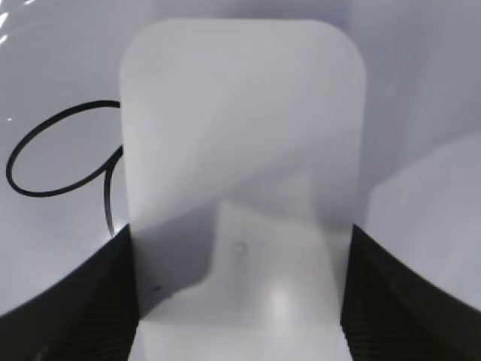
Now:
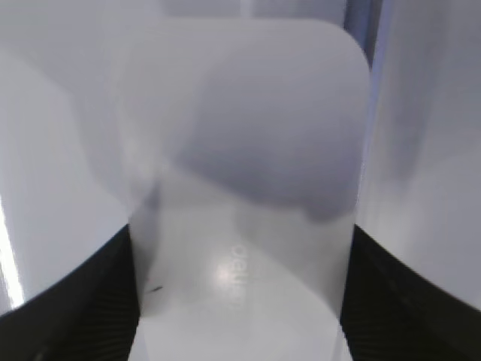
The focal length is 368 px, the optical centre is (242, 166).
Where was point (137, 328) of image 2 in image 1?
on the gripper
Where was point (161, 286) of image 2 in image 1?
moved
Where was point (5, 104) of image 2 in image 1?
[409, 108]
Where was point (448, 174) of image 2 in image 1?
out of view
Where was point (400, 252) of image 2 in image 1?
out of view
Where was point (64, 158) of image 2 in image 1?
[420, 186]
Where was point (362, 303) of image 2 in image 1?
on the gripper
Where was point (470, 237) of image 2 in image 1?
out of view
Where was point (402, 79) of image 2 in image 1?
out of view
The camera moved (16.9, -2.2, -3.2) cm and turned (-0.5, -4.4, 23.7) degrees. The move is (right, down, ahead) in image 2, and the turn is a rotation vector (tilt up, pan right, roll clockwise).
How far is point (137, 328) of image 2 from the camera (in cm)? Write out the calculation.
Same point in image 1: it moves with the camera, so can't triangulate
Depth ≈ 10.9 cm
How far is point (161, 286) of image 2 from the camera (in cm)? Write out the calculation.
Same point in image 1: it moved, so can't triangulate
Depth ≈ 10.6 cm
